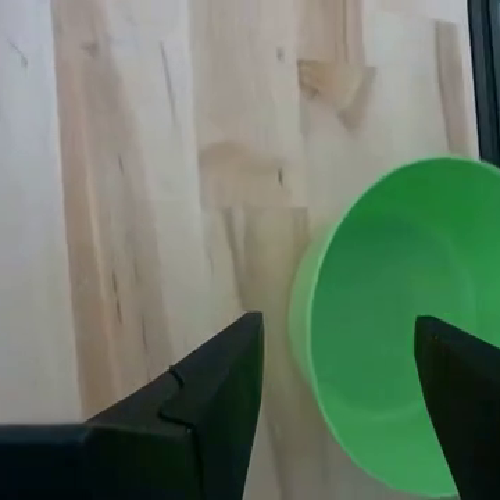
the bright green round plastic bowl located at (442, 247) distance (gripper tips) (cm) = 12.1
